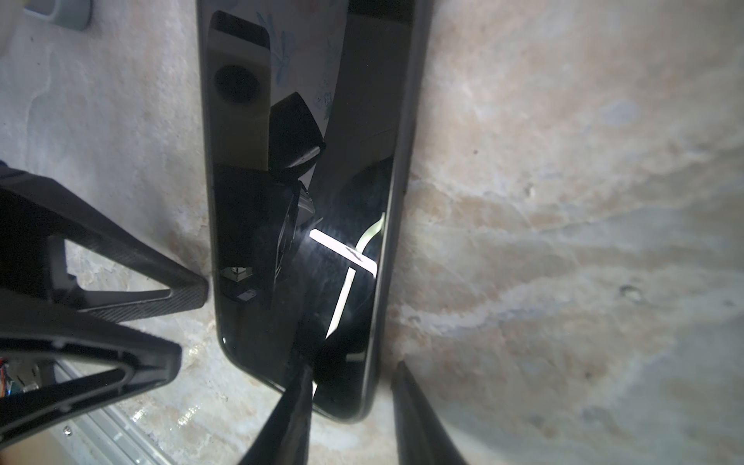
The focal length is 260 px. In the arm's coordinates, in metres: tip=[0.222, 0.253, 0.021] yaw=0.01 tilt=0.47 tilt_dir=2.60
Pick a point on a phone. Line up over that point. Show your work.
Phone: pixel (311, 70)
Going straight down, the gripper lands at: (352, 376)
Offset right in the picture ~ -0.013 m
Offset up in the picture ~ 0.097 m
Picture right, in the arm's axes = (cos(yaw), sin(yaw)) = (cos(0.01), sin(0.01)) = (1.000, 0.010)
Picture up, in the arm's axes = (-sin(yaw), cos(yaw)) = (-0.010, 1.000)
Move = offset right * picture right + offset up * picture up = -0.013 * (1.000, 0.010) + 0.097 * (-0.010, 1.000) = (-0.014, 0.097) m
New position = tip + move = (0.222, 0.253) + (-0.014, 0.097) = (0.208, 0.350) m
Distance to move = sqrt((-0.014)**2 + 0.097**2) = 0.098 m
Lined up before the move (within 0.02 m)? 0.098 >= 0.02, so no
